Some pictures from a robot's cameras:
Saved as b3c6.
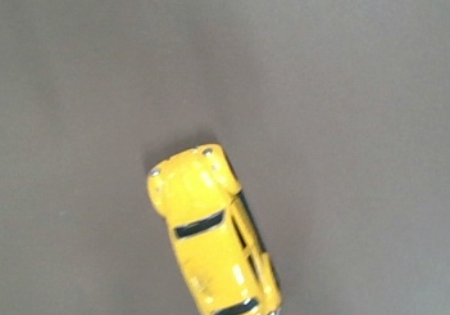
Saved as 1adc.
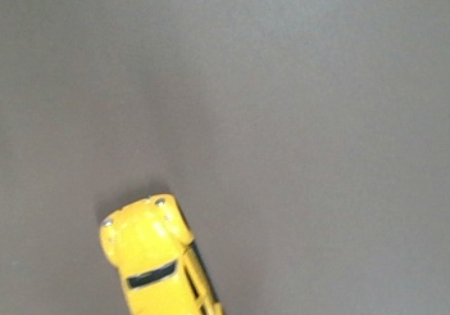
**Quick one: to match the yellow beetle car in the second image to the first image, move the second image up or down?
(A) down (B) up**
(B)

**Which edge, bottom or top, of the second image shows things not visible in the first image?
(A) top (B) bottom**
(A)

